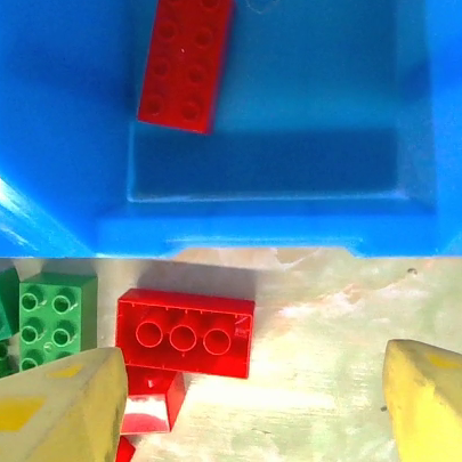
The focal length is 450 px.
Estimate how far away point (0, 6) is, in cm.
11.7
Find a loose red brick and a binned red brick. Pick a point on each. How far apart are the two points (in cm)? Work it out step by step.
Loose red brick: at (184, 333), depth ~ 21.0 cm
Binned red brick: at (186, 54), depth ~ 19.5 cm
Difference across the image ~ 12.8 cm
Depth difference = 21.0 - 19.5 = 1.5 cm
Total distance = sqrt(difference across the image**2 + depth difference**2) = sqrt(12.8**2 + 1.5**2) = 12.9 cm
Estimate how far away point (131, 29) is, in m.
0.214
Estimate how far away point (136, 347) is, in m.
0.209
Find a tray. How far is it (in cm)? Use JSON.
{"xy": [254, 225], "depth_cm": 16.5}
